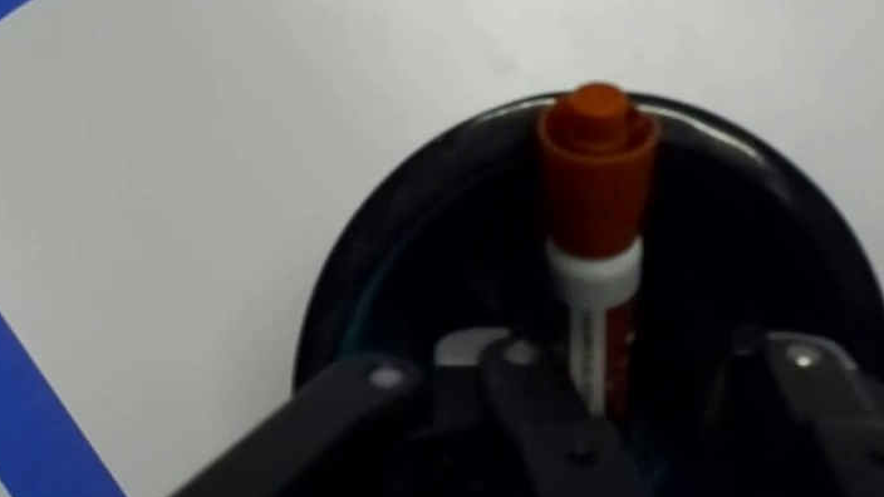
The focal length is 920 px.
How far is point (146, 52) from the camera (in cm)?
25.0
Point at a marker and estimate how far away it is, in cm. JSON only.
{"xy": [598, 132], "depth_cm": 12.8}
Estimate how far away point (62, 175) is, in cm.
24.6
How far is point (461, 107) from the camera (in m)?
0.25
